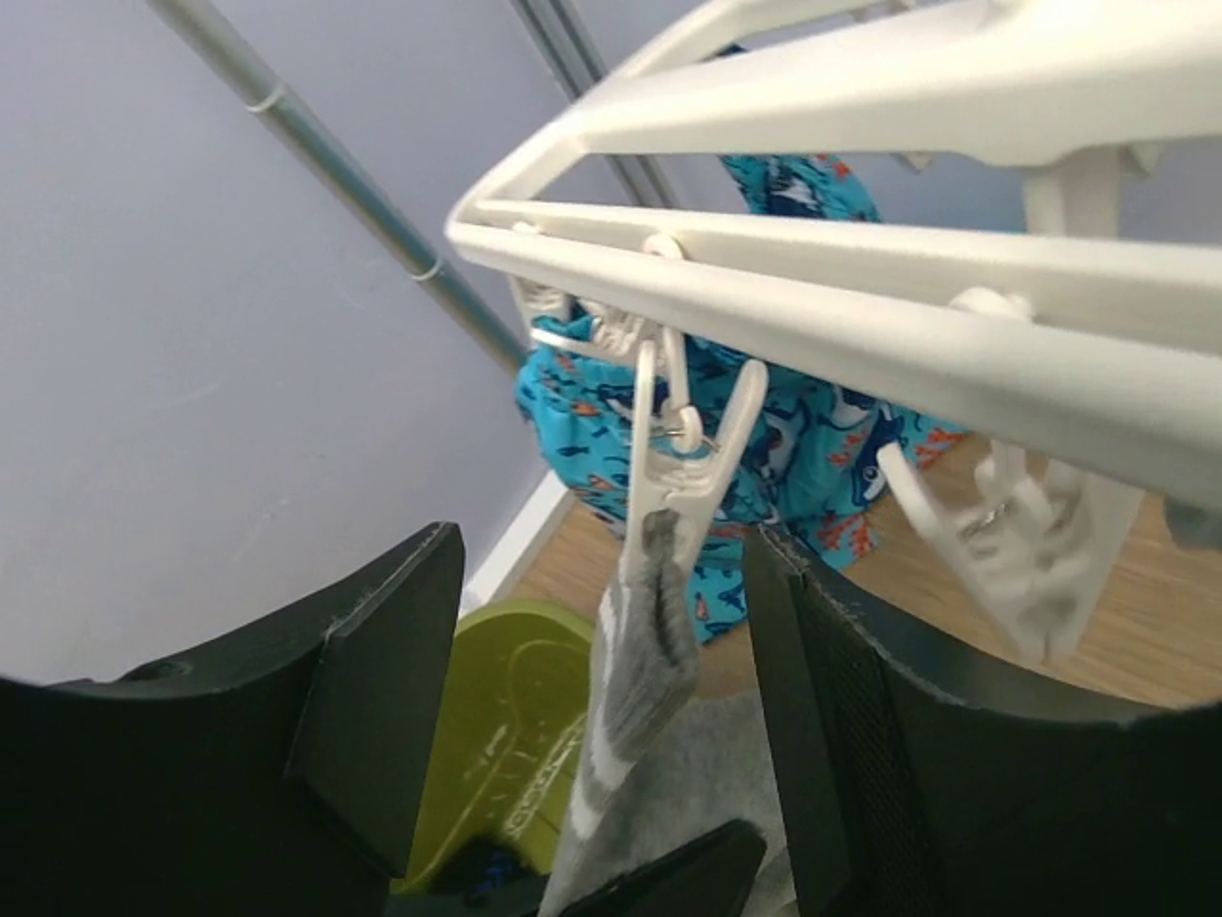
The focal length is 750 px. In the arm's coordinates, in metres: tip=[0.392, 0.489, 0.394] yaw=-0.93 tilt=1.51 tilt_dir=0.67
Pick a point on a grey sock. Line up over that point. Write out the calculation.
Grey sock: at (640, 669)
Going straight down, the gripper lands at: (657, 600)
Gap right in the image ≈ -0.005 m
Gap up in the image ≈ -0.015 m
Image right, in the arm's axes = (cos(yaw), sin(yaw)) = (cos(-0.93), sin(-0.93)) = (0.598, -0.802)
Image up, in the arm's axes = (-sin(yaw), cos(yaw)) = (0.802, 0.598)
Move = gap right × image right + gap up × image up = -0.005 × (0.598, -0.802) + (-0.015) × (0.802, 0.598) = (-0.015, -0.005) m
New position = tip + move = (0.392, 0.489) + (-0.015, -0.005) = (0.377, 0.484) m
Distance to move = √((-0.015)² + (-0.005)²) = 0.016 m
Lined up before the move (within 0.02 m)? 0.016 < 0.02, so yes
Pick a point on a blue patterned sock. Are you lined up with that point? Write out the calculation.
Blue patterned sock: at (802, 440)
Going straight down, the gripper lands at: (657, 600)
Gap right in the image ≈ 0.001 m
Gap up in the image ≈ 0.187 m
Image right, in the arm's axes = (cos(yaw), sin(yaw)) = (cos(-0.93), sin(-0.93)) = (0.598, -0.802)
Image up, in the arm's axes = (-sin(yaw), cos(yaw)) = (0.802, 0.598)
Move = gap right × image right + gap up × image up = 0.001 × (0.598, -0.802) + 0.187 × (0.802, 0.598) = (0.151, 0.111) m
New position = tip + move = (0.392, 0.489) + (0.151, 0.111) = (0.543, 0.600) m
Distance to move = √(0.151² + 0.111²) = 0.187 m
Lined up (within 0.02 m)? 0.187 ≥ 0.02, so no
